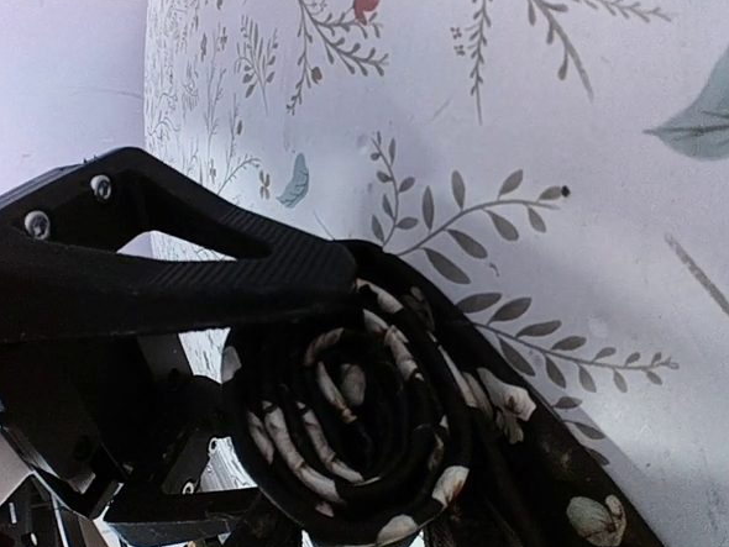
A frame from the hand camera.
Q: Calculate the distance from the point at (203, 120) to the point at (184, 324). I need it in m.
A: 0.203 m
Q: In this image, which is closer: the point at (241, 129) or the point at (184, 324)?
A: the point at (184, 324)
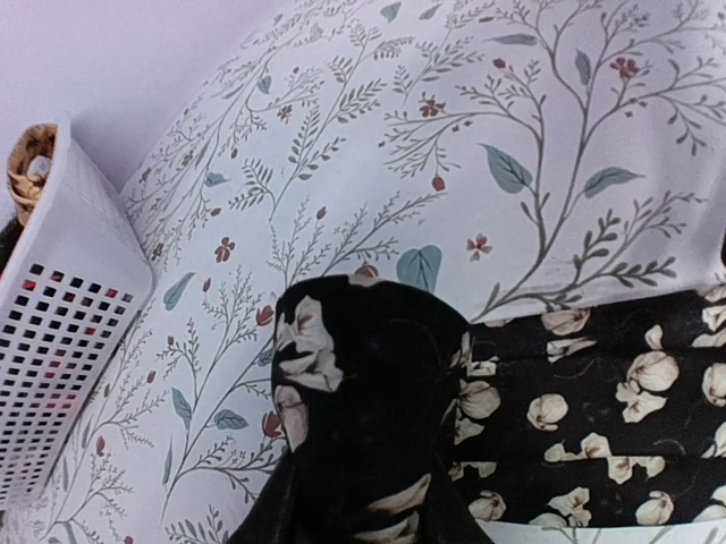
Q: Calculate the distance from the point at (601, 472) to the point at (641, 172). I need it in m.
A: 0.113 m
Q: In this image, which is closer: the point at (601, 472) or the point at (641, 172)?
A: the point at (601, 472)
